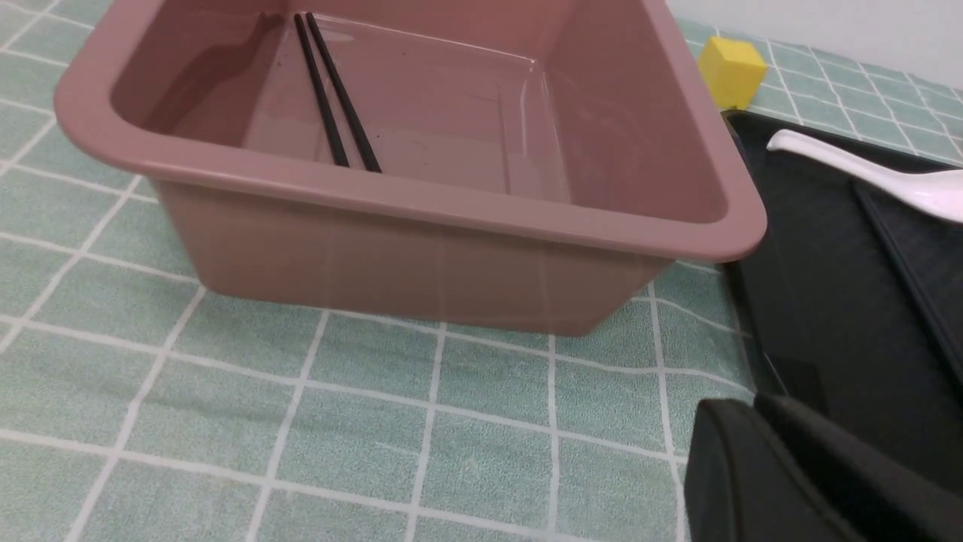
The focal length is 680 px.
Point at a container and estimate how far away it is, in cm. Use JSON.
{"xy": [451, 207], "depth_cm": 19.8}
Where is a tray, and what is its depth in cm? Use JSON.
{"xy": [813, 301], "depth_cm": 34.5}
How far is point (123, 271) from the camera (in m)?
0.257
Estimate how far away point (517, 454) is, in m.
0.242
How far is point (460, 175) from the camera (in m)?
0.352
